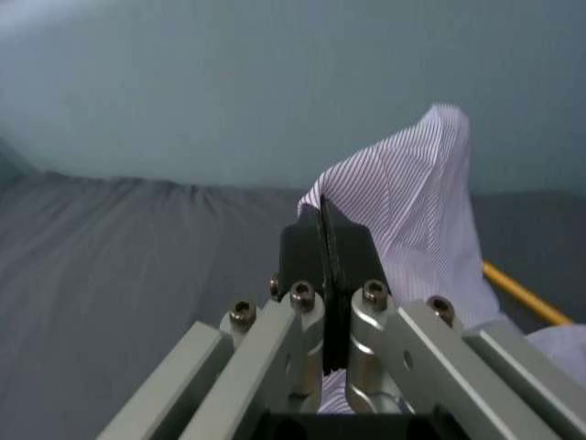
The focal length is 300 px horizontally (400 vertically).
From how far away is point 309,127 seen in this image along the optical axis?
0.540 m

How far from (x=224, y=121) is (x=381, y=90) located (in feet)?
1.023

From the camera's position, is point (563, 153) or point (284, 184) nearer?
point (563, 153)

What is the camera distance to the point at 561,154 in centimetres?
40.8

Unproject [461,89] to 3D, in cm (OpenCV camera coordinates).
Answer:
(24.4, -14.0, 41.9)

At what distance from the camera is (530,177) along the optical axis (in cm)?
43.6

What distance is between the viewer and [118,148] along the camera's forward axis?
2.499ft

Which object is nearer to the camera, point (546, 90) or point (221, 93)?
point (546, 90)

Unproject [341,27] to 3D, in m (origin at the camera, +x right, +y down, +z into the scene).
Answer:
(0.076, -0.219, 0.448)

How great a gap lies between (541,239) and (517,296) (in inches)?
4.47

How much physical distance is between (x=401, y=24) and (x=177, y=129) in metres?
0.487

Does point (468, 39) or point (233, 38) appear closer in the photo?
point (468, 39)

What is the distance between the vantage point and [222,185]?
27.12 inches

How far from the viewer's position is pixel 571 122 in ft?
1.273

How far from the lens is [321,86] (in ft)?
1.635

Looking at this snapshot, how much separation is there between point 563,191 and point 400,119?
244mm

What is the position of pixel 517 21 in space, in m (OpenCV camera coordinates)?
(0.281, -0.185, 0.365)

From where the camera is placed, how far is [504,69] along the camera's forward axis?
390mm

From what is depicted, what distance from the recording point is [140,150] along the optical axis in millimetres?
752

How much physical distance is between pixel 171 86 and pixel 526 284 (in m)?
0.684

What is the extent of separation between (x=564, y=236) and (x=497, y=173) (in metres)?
0.128
